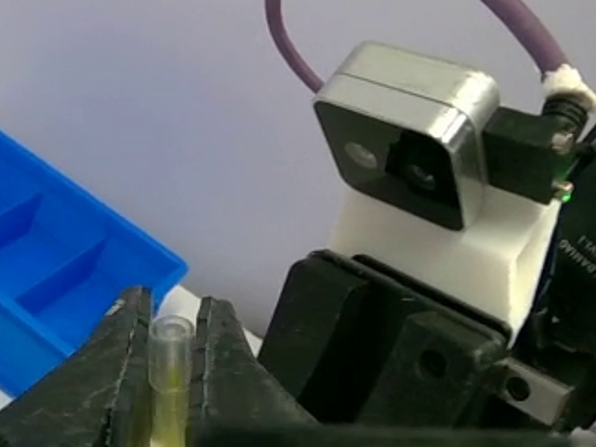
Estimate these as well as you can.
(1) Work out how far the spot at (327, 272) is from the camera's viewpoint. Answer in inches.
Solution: 7.8 inches or so.
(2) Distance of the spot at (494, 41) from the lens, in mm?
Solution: 689 millimetres or so.
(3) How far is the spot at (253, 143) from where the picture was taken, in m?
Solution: 0.784 metres from the camera.
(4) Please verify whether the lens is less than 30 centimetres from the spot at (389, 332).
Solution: yes
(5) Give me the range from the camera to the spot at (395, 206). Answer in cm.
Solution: That's 20.6 centimetres.
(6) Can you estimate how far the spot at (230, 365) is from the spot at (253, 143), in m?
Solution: They're about 0.691 metres apart.
